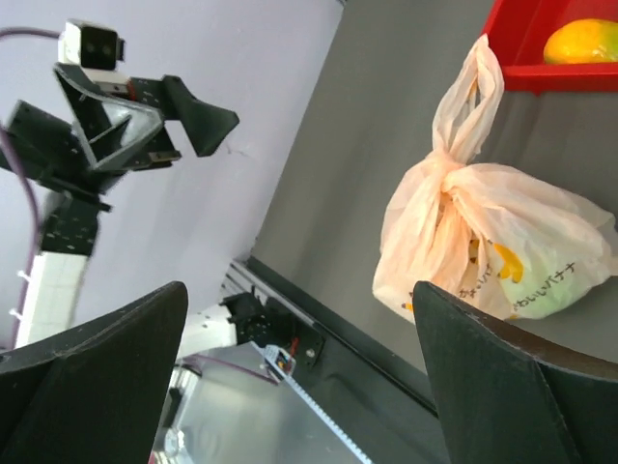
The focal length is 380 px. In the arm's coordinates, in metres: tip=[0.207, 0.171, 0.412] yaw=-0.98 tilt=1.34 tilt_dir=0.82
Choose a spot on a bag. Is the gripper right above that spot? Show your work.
Bag: pixel (514, 244)
Spot straight below the gripper: (559, 347)
Error right in the image ~ 0.005 m (measured in the arm's xy plane; from this camera angle, the point appears left of the landing spot)
Error up in the image ~ 0.093 m
Image right, in the arm's axes = (cos(yaw), sin(yaw)) = (cos(-0.98), sin(-0.98)) = (0.557, -0.830)
Image up, in the arm's axes = (-sin(yaw), cos(yaw)) = (0.830, 0.557)
Move = error right * image right + error up * image up = 0.005 * (0.557, -0.830) + 0.093 * (0.830, 0.557) = (0.080, 0.048) m
New position = tip + move = (0.207, 0.171) + (0.080, 0.048) = (0.287, 0.219) m
Length of the move = sqrt(0.080**2 + 0.048**2) = 0.093 m
Lined up (within 0.02 m)? 0.093 >= 0.02, so no
